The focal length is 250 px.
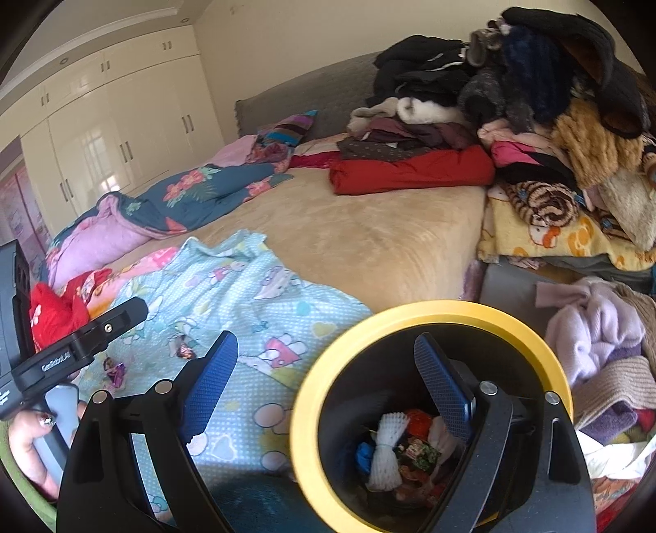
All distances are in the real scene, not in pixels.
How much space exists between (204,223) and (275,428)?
85.2cm

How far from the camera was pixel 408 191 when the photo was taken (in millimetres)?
656

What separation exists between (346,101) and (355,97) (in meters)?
0.068

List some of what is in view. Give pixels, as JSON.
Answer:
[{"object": "glossy wardrobe doors", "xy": [102, 151]}]

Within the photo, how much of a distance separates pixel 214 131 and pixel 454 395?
11.017 ft

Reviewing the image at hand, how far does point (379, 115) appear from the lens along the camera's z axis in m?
0.745

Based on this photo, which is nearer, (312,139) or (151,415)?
(151,415)

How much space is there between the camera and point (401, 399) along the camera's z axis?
1.173ft

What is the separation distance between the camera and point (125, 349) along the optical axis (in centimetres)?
35.2

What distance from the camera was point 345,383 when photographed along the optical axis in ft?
0.844

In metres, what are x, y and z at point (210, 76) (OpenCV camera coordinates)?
(-1.386, -2.318, 2.109)

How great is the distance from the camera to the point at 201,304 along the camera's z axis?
42.3cm

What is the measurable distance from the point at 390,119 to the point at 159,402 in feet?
2.992

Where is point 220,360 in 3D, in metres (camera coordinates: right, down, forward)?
(-0.046, 0.039, 0.097)

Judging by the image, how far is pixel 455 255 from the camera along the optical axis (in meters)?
0.528

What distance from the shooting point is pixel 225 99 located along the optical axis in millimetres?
2228

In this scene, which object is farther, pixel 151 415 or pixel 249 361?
pixel 249 361

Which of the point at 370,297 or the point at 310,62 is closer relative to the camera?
the point at 370,297
